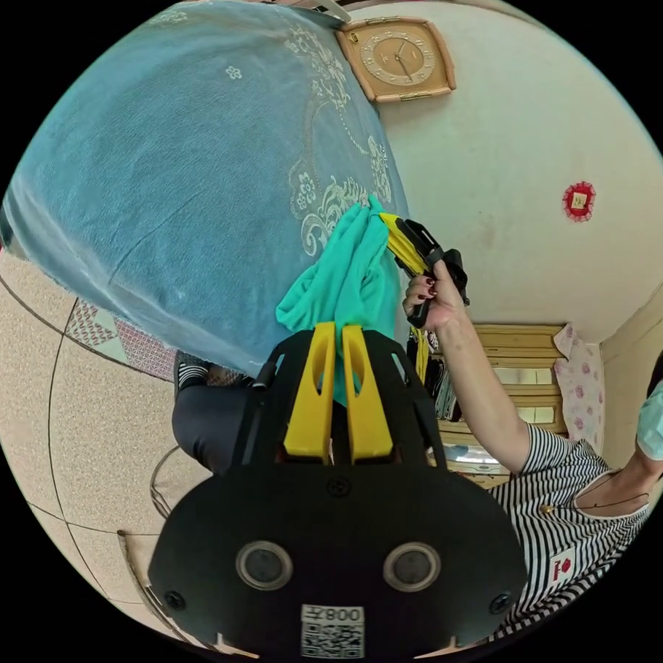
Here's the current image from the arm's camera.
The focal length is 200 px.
* **the point at (393, 178) z-depth:** 69.8cm
* **real distance the point at (250, 311) to the point at (393, 178):** 88.1cm
* **the point at (250, 311) distance from viewpoint:** 17.6cm
* **camera depth of the point at (373, 417):** 7.1cm
* **the point at (228, 179) camera range:** 13.0cm
* **real distance the point at (228, 179) to the point at (350, 203):** 28.8cm
* **the point at (239, 334)/the point at (350, 203) closer to camera:** the point at (239, 334)
